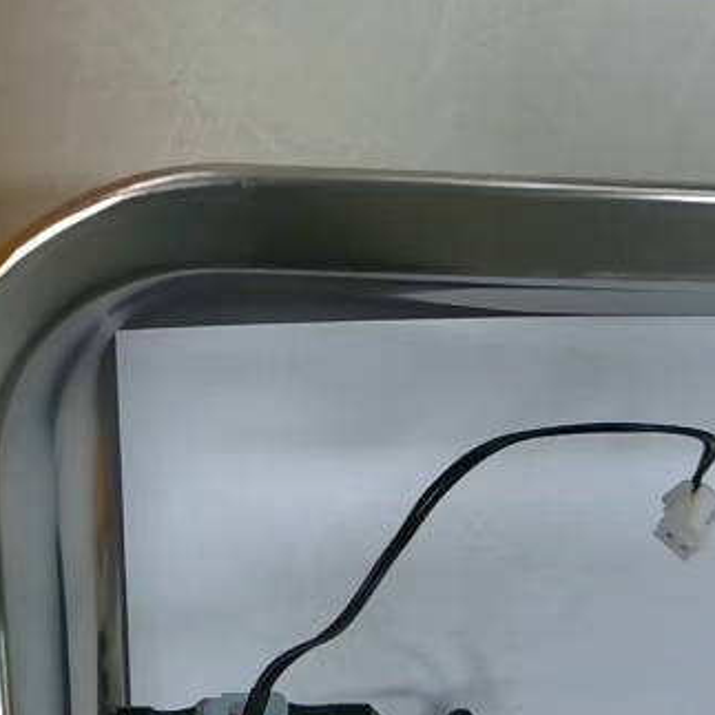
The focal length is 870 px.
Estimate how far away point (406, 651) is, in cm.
15.4
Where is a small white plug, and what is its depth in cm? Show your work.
Location: (685, 521)
Edge pixels: (666, 543), (709, 487)
Size in pixels = sqrt((709 - 666)**2 + (543 - 487)**2) = 71 px
Actual size ~ 1.2 cm
Distance = focal length * actual size / size in pixels = 870 * 1.2 / 71 = 14.7 cm
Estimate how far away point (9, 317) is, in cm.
10.3
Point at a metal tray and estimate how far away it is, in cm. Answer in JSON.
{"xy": [9, 496], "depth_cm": 11.2}
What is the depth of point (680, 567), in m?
0.154
